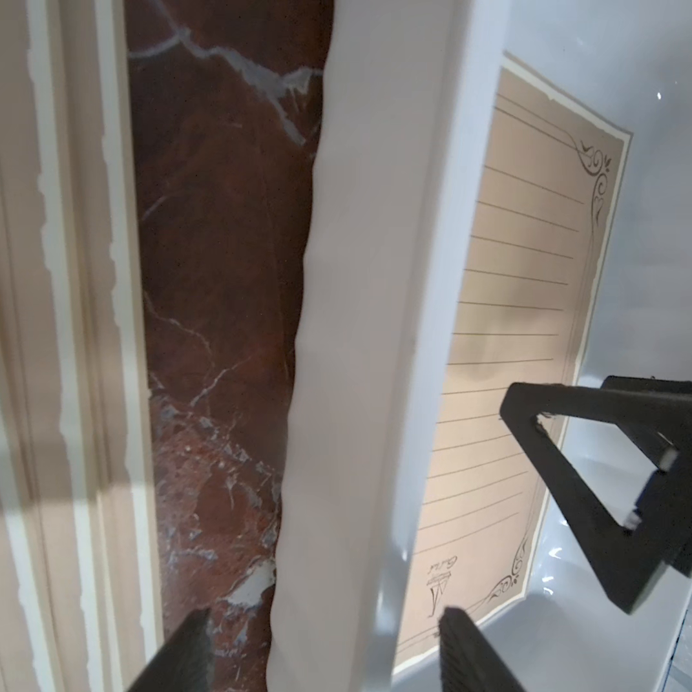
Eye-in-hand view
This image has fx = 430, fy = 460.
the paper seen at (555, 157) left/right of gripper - Right.
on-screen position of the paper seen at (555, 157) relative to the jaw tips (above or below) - Above.
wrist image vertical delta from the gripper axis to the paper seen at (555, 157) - Up: 86 mm.
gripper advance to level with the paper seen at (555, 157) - 147 mm.
